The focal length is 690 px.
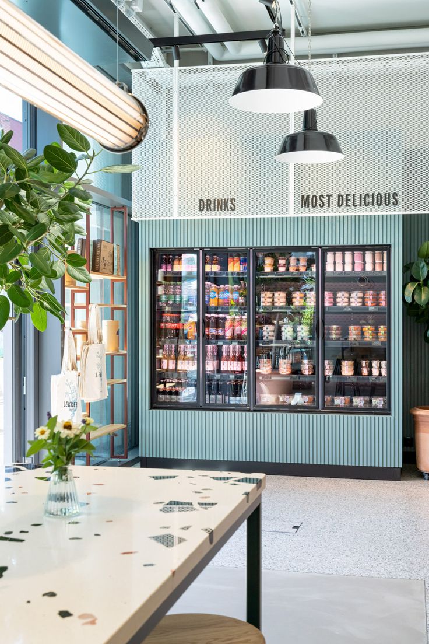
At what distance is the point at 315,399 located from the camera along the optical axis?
678 centimetres

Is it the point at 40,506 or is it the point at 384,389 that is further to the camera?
the point at 384,389

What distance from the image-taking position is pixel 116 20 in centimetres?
491

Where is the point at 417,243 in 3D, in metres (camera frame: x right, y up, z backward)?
(2.26, 0.87, -7.65)

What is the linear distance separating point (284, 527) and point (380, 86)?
372 cm

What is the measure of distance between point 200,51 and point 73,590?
7.05 meters

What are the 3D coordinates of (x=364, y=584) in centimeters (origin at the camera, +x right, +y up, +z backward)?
(87, -151, -395)

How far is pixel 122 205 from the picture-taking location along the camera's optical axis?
23.5ft

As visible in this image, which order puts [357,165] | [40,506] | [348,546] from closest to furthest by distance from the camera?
1. [40,506]
2. [348,546]
3. [357,165]

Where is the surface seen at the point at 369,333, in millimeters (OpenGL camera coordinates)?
(1530, -112, -6754)

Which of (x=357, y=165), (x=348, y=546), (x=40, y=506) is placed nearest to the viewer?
(x=40, y=506)

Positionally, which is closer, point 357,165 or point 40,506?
point 40,506

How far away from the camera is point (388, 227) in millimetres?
6516

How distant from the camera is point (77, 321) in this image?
235 inches

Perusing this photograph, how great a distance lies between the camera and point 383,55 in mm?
5754

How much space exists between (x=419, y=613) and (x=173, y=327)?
4105mm

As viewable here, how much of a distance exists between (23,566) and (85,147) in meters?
1.01

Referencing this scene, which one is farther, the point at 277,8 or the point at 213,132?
the point at 213,132

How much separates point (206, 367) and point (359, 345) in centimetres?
156

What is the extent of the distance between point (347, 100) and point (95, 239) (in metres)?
2.62

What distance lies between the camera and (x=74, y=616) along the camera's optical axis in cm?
131

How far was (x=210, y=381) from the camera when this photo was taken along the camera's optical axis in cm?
707

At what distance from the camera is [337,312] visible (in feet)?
22.5
